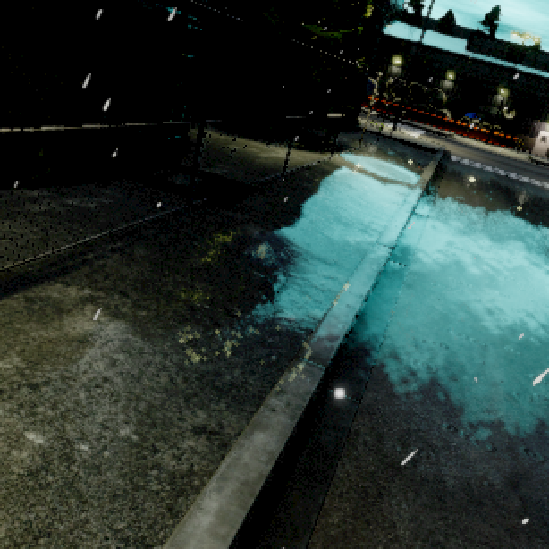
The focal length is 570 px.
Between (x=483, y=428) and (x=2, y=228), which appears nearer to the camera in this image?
(x=483, y=428)

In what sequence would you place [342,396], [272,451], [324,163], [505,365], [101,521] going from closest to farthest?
[101,521]
[272,451]
[342,396]
[505,365]
[324,163]

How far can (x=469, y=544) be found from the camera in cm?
402

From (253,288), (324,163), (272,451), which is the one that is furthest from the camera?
(324,163)

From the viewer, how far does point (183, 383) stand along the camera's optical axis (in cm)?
541

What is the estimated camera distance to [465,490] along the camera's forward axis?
4587mm

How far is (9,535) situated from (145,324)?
8.62ft

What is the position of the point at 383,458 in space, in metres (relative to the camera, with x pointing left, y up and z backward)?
(-0.94, -1.57, -4.76)

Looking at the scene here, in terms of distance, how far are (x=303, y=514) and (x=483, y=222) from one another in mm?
13944

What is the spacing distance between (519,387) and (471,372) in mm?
600

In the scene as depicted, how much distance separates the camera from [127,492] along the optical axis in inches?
160

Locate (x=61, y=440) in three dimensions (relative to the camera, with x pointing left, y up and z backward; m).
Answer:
(1.53, -1.21, -4.26)

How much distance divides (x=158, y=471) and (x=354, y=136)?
26.2 metres

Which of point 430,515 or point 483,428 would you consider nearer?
point 430,515

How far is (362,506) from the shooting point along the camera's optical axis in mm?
4162

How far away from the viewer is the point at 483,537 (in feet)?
13.5

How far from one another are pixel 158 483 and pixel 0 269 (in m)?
3.00

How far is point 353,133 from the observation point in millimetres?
30221

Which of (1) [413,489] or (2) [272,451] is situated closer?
(2) [272,451]

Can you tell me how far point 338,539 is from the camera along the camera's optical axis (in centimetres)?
382

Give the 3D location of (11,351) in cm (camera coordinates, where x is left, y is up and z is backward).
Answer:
(216, -64, -493)

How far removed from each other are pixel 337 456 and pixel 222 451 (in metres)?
0.94

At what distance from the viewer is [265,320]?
716 centimetres
